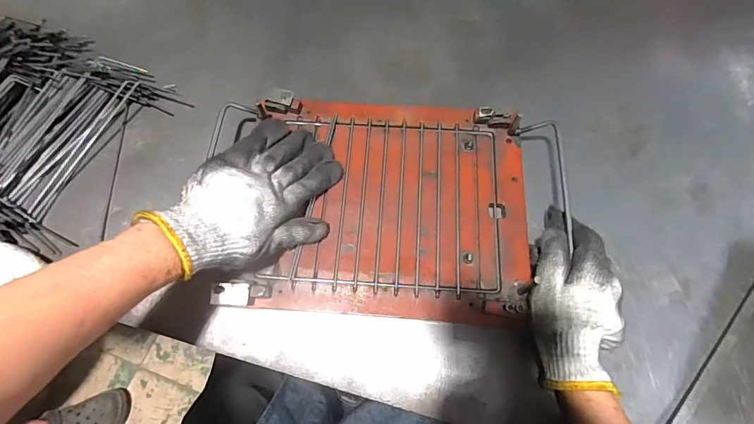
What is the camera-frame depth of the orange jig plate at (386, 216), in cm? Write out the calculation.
Edge pixels: (207, 156), (523, 180)
Actual span parallel to the image plane ≈ 33.4 cm
Span in pixels = sqrt((523 - 207)^2 + (180 - 156)^2) = 317 px
Focal length ≈ 400 px
Distance = focal length * actual span / span in pixels = 400 * 33.4 / 317 = 42.1 cm
